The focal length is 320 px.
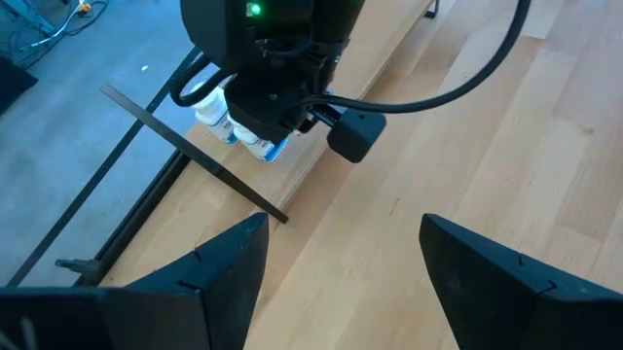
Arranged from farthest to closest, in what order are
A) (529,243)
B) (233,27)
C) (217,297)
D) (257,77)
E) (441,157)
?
(441,157)
(529,243)
(257,77)
(233,27)
(217,297)

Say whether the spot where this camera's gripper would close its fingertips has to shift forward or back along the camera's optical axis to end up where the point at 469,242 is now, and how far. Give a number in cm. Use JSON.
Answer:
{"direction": "back", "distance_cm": 2.8}

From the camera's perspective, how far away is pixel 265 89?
0.250m

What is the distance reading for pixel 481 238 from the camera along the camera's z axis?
8.5cm

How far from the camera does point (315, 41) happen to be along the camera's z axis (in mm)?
240

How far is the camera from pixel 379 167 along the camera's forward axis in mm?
423

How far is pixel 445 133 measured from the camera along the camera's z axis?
41.9 cm

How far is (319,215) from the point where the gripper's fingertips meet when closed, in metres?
0.311

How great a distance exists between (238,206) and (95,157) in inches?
66.89

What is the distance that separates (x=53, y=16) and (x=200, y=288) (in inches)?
129.79

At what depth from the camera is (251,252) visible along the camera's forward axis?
0.091 meters

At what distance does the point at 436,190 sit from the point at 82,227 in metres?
1.773

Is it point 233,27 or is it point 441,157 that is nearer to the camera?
point 233,27

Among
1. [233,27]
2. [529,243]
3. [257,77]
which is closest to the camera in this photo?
[233,27]

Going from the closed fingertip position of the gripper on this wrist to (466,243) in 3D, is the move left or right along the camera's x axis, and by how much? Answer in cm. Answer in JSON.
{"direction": "right", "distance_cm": 2.9}

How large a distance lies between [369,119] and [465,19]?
0.330m

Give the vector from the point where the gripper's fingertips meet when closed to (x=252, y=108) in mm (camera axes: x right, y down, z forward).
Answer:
(-58, -73, 134)

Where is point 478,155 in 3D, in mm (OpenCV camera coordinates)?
(208, -29, 397)

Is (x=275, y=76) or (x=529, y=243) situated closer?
(x=275, y=76)

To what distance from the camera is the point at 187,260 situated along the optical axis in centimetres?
7.2

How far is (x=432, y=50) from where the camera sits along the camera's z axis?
1.557 feet

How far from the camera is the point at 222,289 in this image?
0.234 ft

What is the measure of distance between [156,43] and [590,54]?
2208 mm

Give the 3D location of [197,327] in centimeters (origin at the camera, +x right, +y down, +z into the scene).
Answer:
(-2.3, 2.9, 6.1)

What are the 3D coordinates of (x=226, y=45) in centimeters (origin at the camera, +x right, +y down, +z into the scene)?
(-5.4, -8.2, 19.5)

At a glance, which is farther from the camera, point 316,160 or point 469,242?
point 316,160

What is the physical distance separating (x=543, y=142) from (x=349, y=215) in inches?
9.99
